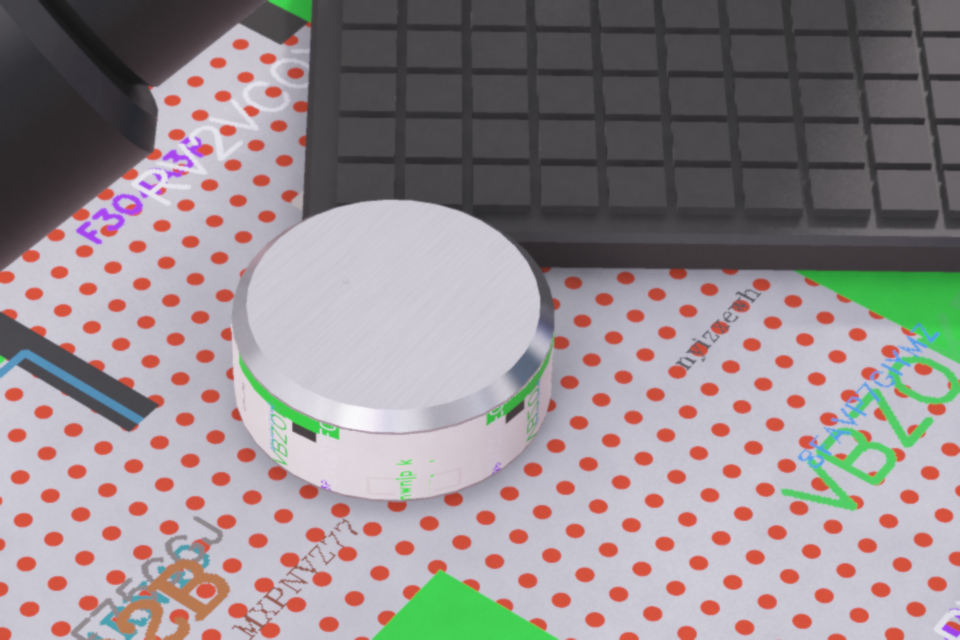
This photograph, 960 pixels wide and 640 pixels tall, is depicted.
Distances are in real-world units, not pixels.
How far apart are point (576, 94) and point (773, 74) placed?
59 millimetres

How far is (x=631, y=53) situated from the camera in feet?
3.135

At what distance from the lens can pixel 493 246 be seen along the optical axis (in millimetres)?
873

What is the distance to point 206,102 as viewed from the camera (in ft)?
3.156

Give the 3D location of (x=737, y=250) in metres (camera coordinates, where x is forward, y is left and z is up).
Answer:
(0.910, -0.072, 0.019)

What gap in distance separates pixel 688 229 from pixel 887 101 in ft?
0.257

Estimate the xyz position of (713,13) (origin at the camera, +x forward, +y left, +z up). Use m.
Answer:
(0.969, -0.069, 0.091)

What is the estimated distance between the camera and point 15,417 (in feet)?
2.866

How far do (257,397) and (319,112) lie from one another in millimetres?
121

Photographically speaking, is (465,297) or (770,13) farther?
(770,13)

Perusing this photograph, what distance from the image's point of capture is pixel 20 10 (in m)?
0.512

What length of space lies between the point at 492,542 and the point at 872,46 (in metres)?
0.210

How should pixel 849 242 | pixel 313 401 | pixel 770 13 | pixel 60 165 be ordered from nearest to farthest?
pixel 60 165 → pixel 313 401 → pixel 849 242 → pixel 770 13

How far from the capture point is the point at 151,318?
0.900 metres

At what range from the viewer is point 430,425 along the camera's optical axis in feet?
2.730

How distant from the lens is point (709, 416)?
880 mm

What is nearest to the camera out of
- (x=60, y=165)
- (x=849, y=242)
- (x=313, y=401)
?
(x=60, y=165)

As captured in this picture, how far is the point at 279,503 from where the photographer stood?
0.855m

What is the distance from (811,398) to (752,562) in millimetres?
61

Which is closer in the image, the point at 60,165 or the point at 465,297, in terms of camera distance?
the point at 60,165

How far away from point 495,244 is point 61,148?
0.356m

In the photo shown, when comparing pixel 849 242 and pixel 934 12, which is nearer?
pixel 849 242

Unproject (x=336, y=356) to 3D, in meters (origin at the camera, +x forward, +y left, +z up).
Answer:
(0.844, 0.037, -0.009)
